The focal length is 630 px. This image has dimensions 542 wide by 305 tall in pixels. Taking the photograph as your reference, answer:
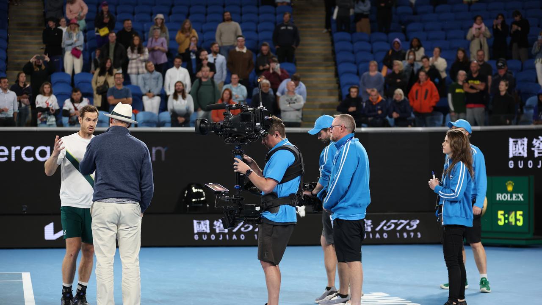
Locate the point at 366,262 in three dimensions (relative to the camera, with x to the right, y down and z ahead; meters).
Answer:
(1.58, 1.82, 10.47)

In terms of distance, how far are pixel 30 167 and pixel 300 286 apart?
6.08 m

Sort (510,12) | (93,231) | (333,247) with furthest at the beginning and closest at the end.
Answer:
(510,12), (333,247), (93,231)

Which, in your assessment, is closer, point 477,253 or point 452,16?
point 477,253

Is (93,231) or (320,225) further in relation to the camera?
(320,225)

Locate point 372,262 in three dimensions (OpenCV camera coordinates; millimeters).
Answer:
(1689, 1822, 10469)

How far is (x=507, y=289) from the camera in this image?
8.26 meters

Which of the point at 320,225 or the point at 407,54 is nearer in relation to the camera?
the point at 320,225

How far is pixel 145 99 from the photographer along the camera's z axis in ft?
42.6

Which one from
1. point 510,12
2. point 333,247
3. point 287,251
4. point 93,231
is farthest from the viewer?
point 510,12

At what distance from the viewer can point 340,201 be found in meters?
6.37

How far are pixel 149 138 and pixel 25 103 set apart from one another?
2.41 metres

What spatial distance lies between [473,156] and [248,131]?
308 cm

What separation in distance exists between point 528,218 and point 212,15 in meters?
10.1

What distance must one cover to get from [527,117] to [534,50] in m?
4.24

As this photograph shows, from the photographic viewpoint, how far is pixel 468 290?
822cm

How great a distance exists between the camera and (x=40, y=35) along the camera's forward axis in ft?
57.1

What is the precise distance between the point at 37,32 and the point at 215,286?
12.0 metres

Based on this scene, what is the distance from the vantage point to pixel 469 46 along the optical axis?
1708 centimetres

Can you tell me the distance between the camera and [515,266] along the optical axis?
10141 millimetres

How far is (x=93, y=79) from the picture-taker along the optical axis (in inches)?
541

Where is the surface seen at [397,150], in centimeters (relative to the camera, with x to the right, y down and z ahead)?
(253, -5, 1261)

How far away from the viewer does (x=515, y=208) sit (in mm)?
11992
